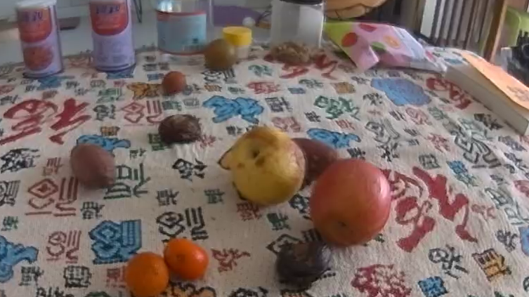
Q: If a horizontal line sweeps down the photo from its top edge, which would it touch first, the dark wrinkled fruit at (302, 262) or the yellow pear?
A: the yellow pear
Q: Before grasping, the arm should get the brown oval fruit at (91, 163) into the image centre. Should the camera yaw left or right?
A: left
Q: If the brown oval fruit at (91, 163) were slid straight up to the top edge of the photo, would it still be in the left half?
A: yes
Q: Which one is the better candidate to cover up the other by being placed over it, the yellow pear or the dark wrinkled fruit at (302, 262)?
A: the yellow pear
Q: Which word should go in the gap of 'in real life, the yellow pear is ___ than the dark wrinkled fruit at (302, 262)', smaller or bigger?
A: bigger
